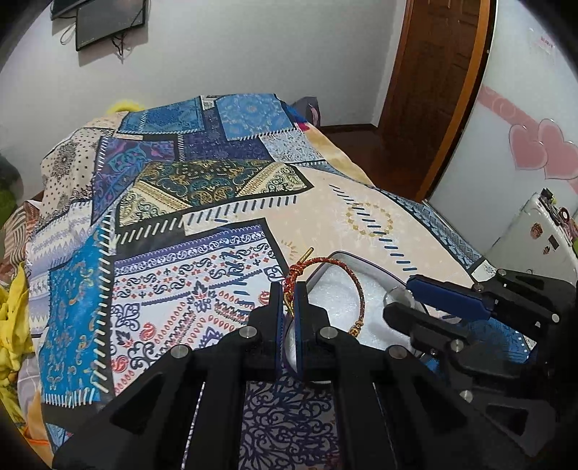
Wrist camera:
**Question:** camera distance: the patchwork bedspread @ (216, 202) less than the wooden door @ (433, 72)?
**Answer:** Yes

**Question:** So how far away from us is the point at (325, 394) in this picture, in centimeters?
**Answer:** 12.2 cm

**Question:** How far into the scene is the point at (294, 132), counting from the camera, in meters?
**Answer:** 0.566 m

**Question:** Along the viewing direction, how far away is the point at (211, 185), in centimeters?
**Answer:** 24.9 cm

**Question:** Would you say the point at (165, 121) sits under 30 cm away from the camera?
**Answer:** No

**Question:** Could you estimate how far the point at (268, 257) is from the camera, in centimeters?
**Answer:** 20.4 cm

